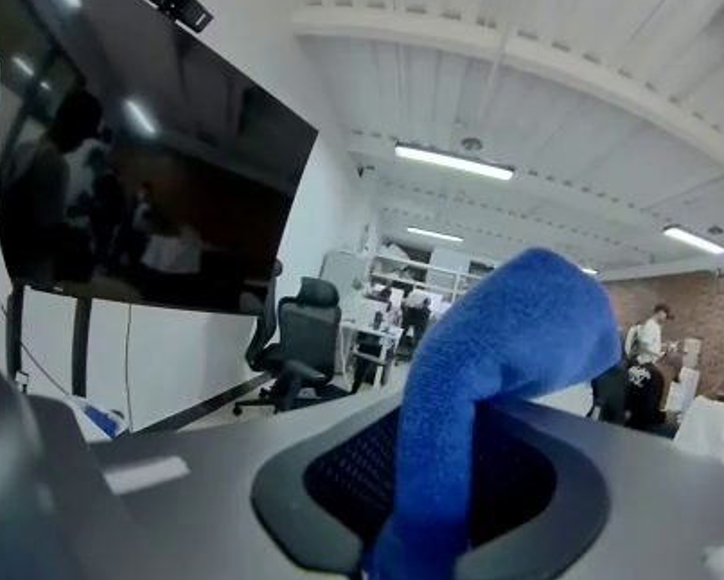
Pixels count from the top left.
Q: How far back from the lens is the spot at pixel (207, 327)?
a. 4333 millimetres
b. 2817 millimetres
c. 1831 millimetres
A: c.
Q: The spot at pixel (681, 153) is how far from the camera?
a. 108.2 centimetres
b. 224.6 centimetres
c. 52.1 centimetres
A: a.
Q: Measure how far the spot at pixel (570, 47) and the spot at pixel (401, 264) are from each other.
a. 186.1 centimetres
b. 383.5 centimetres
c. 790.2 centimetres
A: b.
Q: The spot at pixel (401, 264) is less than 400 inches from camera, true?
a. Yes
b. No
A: a.
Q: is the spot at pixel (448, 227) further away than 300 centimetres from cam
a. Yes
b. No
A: a.
